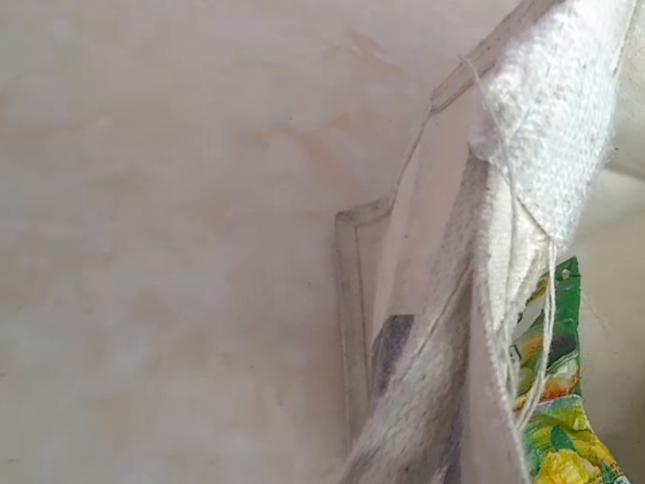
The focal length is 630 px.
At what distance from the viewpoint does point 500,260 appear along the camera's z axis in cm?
10.4

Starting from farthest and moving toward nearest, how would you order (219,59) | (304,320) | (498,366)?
(219,59) > (304,320) > (498,366)

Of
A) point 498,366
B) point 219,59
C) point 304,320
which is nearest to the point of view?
point 498,366

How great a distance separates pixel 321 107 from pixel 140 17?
11.9 centimetres

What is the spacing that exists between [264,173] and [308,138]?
4.0 centimetres

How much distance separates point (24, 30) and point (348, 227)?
210 millimetres

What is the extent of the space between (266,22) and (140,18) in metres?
0.075

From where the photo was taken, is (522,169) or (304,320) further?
(304,320)

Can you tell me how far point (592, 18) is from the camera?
4.57 inches

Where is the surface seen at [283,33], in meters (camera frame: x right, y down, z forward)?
(-0.021, -0.136, 0.478)

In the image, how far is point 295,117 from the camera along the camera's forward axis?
0.448m

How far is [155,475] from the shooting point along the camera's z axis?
0.341 meters

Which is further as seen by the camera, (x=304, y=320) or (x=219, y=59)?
(x=219, y=59)

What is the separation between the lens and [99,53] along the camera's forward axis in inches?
17.60

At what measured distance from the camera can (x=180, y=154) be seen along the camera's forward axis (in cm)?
42.3

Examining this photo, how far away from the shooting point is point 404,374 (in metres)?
0.104

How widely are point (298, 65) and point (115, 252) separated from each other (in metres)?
0.168

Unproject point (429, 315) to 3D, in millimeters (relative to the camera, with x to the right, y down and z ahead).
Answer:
(18, 11, 104)

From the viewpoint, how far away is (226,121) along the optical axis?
17.28 inches

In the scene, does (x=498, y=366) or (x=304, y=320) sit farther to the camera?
(x=304, y=320)

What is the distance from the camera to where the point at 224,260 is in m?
0.396

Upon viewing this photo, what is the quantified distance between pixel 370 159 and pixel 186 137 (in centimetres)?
10.9

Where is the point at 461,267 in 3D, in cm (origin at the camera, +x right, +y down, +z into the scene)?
(2.3, 0.4, 10.3)
